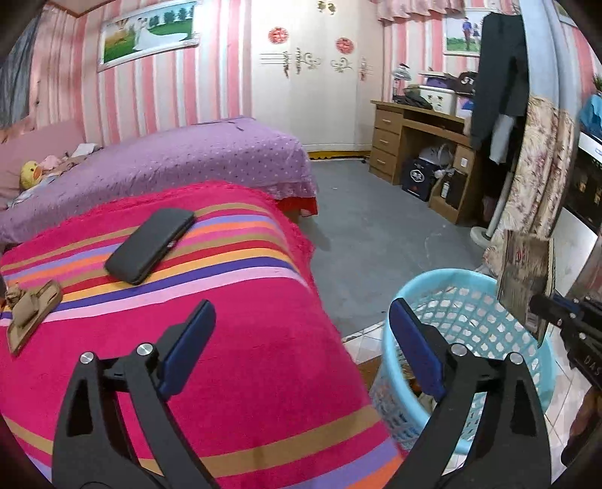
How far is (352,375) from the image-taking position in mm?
168

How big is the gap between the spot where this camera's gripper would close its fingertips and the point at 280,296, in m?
0.10

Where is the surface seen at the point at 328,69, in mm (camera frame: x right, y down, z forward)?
(289, -1813, 1990)

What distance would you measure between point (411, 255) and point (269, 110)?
1.89 m

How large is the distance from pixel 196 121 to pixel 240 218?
2704mm

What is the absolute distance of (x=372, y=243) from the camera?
1.20 meters

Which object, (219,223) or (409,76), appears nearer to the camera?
(219,223)

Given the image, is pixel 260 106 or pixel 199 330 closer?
pixel 199 330

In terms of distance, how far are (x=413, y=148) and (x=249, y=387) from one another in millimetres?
2140

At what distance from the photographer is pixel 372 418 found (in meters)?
0.13

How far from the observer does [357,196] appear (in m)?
1.70

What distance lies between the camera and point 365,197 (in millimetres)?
1691

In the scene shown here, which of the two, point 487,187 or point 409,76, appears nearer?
point 487,187

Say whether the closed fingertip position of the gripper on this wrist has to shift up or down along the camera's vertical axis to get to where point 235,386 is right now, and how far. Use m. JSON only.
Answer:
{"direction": "down", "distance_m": 0.077}

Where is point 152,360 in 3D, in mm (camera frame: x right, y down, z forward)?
(-53, 43, 63)

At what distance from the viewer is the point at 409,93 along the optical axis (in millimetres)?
1657

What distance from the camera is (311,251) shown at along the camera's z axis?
1.697ft

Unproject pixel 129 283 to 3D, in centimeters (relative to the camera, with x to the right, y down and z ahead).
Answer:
(-20.6, 5.3, 22.1)

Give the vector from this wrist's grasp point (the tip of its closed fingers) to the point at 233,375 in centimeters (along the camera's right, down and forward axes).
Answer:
(-5.3, 7.2, 2.3)

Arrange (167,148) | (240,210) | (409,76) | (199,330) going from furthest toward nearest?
(409,76), (167,148), (240,210), (199,330)

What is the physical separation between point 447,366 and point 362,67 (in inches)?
115.05

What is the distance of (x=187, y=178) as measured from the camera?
2.848 feet

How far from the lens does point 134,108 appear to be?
6.265ft

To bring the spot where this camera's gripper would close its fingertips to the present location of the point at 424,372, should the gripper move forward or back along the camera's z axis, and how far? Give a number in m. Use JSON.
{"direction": "back", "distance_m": 0.064}

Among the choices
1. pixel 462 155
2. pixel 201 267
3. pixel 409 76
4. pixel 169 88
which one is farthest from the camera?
pixel 169 88

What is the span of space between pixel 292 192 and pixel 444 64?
2.08 metres

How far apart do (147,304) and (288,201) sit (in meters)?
0.94
